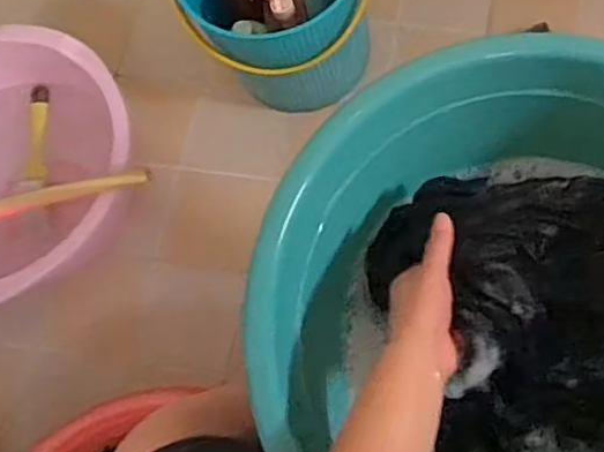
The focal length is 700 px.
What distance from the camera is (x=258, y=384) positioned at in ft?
1.648

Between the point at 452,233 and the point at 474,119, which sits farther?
the point at 474,119

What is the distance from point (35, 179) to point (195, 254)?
261mm

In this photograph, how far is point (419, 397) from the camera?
45.8 centimetres

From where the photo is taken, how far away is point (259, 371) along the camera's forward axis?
506 mm

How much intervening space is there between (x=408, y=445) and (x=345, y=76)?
2.428ft

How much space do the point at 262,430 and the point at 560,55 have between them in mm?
371

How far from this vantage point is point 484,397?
0.581 meters

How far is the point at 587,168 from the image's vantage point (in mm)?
653

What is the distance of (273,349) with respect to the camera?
1.688ft

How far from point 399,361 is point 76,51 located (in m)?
0.743

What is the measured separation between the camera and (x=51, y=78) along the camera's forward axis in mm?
1101

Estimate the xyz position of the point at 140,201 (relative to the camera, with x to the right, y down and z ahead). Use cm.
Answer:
(-23.6, -4.1, 112.2)

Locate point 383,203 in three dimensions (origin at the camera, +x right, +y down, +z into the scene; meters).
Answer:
(0.080, -0.022, 0.657)

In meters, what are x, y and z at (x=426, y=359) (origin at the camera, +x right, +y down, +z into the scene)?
(0.085, 0.088, 0.469)

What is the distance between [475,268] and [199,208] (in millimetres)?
713

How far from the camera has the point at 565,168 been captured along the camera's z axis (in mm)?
658

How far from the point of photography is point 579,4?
44.26 inches

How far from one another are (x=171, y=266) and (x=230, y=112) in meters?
0.290
